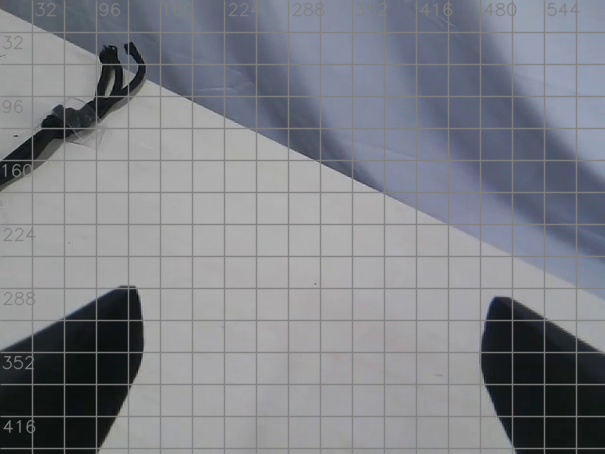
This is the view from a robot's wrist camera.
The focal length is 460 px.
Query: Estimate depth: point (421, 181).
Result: Around 86.0 centimetres.
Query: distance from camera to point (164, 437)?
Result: Somewhere near 31.0 centimetres.
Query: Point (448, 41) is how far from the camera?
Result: Estimated at 71.6 centimetres.
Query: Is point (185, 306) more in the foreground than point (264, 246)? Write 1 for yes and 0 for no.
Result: 1
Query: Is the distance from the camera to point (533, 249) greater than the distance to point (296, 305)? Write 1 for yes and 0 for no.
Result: 1
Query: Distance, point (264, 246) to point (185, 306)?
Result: Best guess: 9.5 centimetres.
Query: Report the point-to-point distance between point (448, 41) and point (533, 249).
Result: roughly 41.2 centimetres
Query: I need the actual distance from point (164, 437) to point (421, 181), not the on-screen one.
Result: About 66.3 centimetres.
